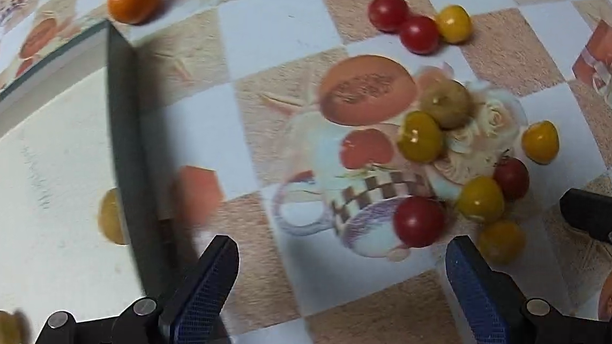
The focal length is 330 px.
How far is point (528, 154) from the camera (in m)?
0.157
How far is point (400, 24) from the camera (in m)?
0.172
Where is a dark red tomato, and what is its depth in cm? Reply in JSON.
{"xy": [419, 217], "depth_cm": 13.3}
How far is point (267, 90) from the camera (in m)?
0.172
